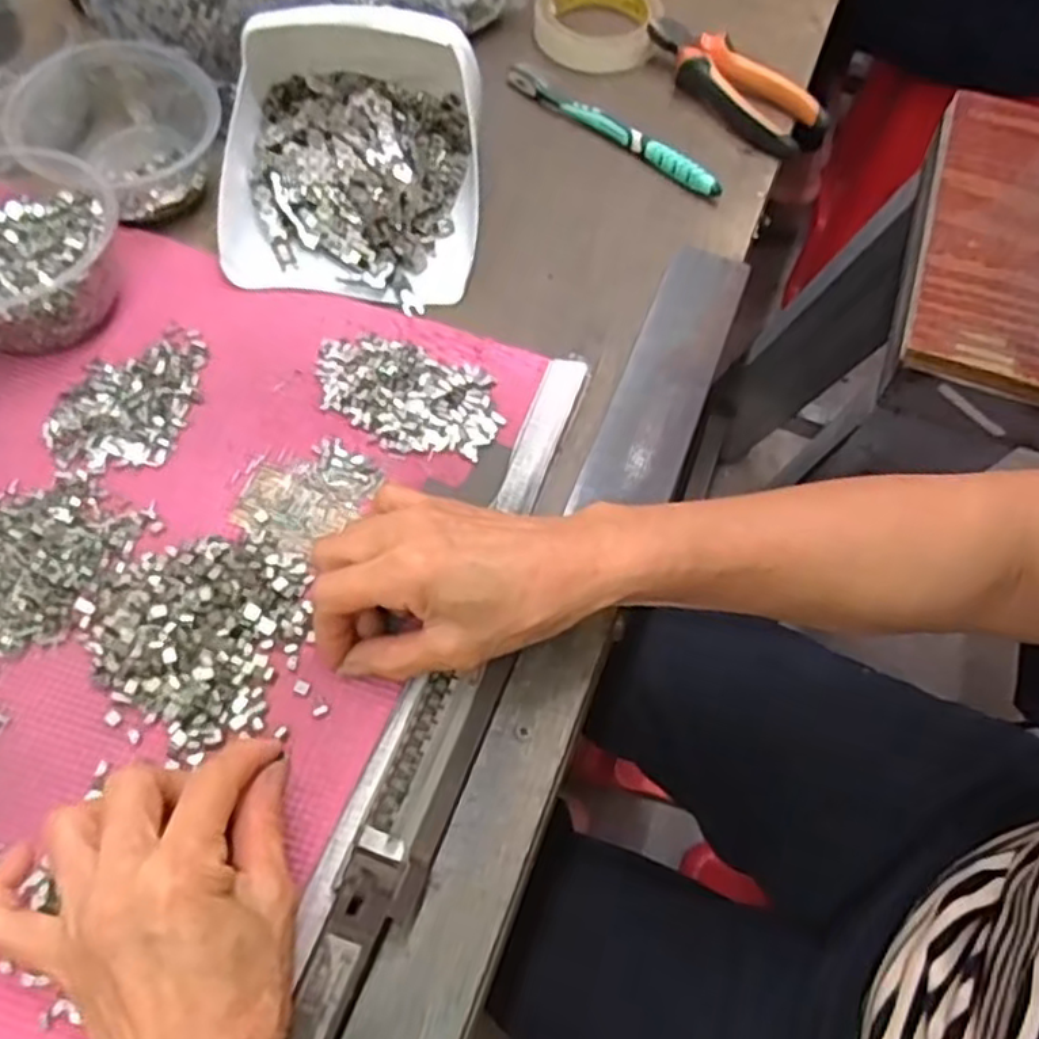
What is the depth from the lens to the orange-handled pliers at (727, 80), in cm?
62.2
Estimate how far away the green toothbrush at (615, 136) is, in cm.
60.0
